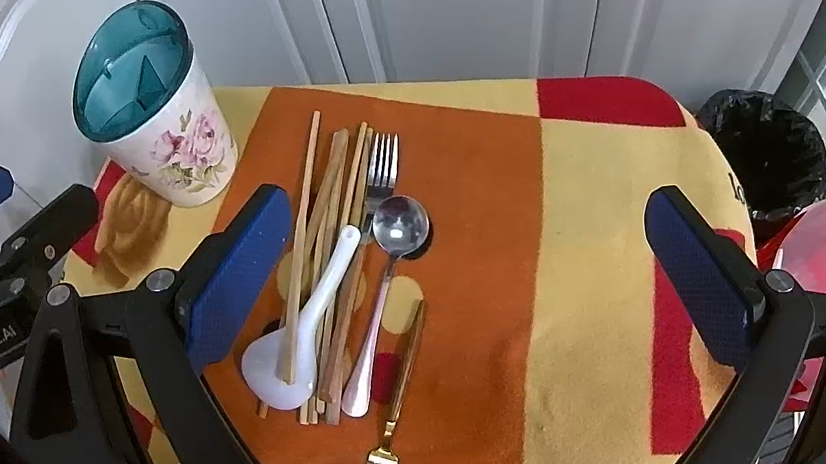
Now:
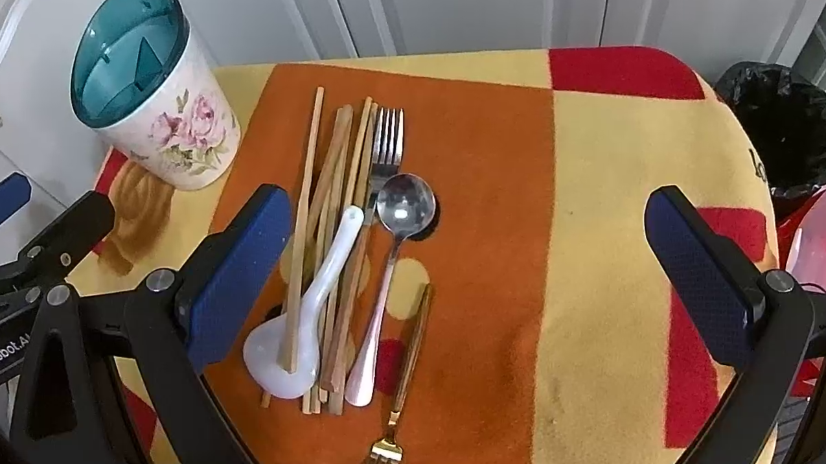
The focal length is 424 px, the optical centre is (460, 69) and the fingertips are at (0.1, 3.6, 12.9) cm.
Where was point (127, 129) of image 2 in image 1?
[130, 145]
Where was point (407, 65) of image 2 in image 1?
[401, 92]
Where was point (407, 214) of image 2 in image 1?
[401, 234]
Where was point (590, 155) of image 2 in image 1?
[577, 179]
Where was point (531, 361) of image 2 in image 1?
[521, 371]
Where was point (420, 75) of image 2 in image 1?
[414, 101]
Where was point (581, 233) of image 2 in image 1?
[570, 252]
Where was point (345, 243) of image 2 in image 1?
[342, 260]
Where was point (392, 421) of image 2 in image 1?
[388, 431]
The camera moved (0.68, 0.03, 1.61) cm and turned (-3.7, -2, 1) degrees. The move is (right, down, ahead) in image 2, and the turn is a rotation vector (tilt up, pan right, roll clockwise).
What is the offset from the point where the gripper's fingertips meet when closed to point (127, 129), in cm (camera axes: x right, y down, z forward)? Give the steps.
In image 1: (130, 145)
Lens distortion: too large to triangulate
Depth by eye ≈ 22.0 cm
Right of the camera ≈ -22.7 cm
Down from the camera ≈ 4.0 cm
Offset = (right, down, depth) - fingertips = (-22.7, 4.0, 22.0) - (0.1, 3.6, 12.9) = (-22.8, 0.4, 9.1) cm
Between the fingers? no
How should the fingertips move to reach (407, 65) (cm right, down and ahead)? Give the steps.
In image 1: (401, 92)
Lens distortion: small
With the camera's turn undone = (401, 92) rotated by (3.7, 2, -1) degrees = (416, 65)
Disparity in x = 416 - 407 = 9 px, too small to triangulate
Depth by eye ≈ 37.3 cm
Right of the camera = (x - centre x) × depth / focal length = (407 - 460) × 37.3 / 424 = -4.7 cm
Down from the camera = (y - centre y) × depth / focal length = (65 - 69) × 37.3 / 424 = -0.4 cm
Offset = (right, down, depth) - fingertips = (-4.7, -0.4, 37.3) - (0.1, 3.6, 12.9) = (-4.8, -4.0, 24.4) cm
Between the fingers? no
